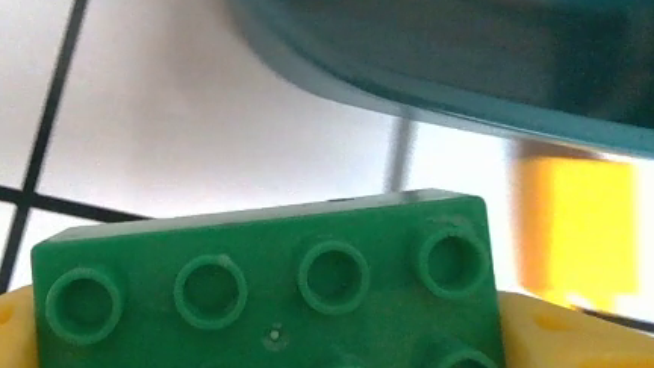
How far is the green eight-stud plastic brick from where the fingertips are? Reply in plain English.
Answer:
About 1.9 cm from the green eight-stud plastic brick.
